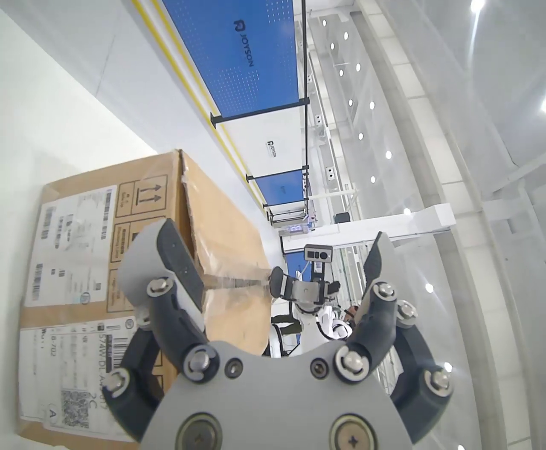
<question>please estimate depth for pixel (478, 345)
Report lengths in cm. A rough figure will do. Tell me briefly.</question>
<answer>In camera coordinates, pixel (478, 345) has a depth of 391 centimetres.</answer>
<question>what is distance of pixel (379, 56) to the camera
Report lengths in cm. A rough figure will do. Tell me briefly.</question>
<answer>Pixel (379, 56) sits 562 centimetres from the camera.</answer>
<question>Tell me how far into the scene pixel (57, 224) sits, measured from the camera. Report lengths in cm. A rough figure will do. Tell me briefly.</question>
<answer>Pixel (57, 224) appears at a camera distance of 18 centimetres.</answer>
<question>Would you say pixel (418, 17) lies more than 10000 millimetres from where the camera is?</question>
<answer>Nope</answer>
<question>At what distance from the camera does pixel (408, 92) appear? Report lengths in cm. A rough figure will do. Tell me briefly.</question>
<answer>Looking through the camera, pixel (408, 92) is about 491 centimetres away.</answer>
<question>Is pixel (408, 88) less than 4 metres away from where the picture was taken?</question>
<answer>Nope</answer>
